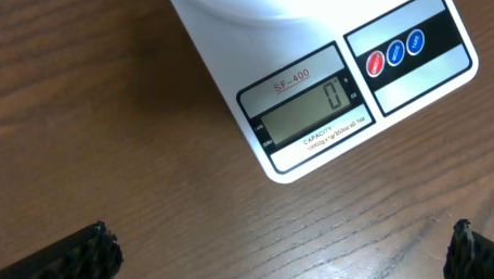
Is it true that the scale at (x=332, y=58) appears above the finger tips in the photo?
yes
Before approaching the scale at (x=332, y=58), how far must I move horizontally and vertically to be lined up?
2.8 cm to the right / 1.6 cm up
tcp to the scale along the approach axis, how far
13.7 cm
